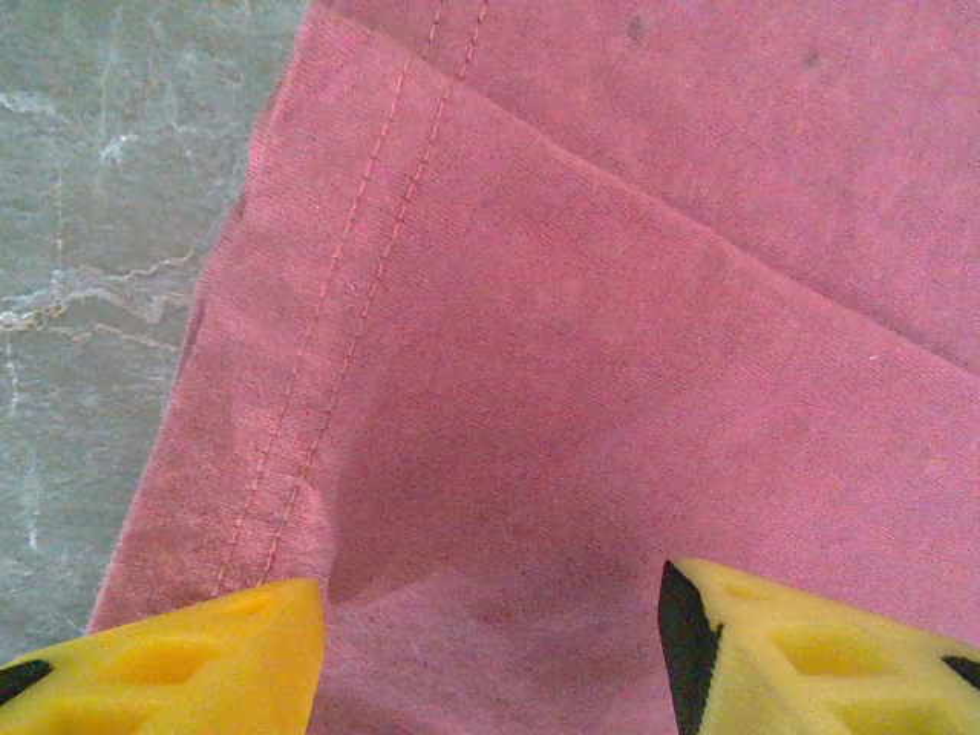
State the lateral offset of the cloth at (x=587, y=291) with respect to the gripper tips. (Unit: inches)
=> right: 0.6
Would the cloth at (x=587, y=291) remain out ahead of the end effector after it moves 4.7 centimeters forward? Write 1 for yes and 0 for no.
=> 0
